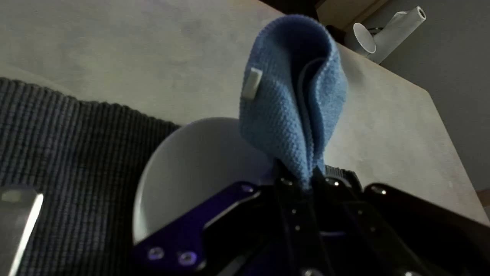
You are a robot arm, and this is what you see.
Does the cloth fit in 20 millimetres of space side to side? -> nope
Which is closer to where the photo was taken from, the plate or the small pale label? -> The small pale label is nearer.
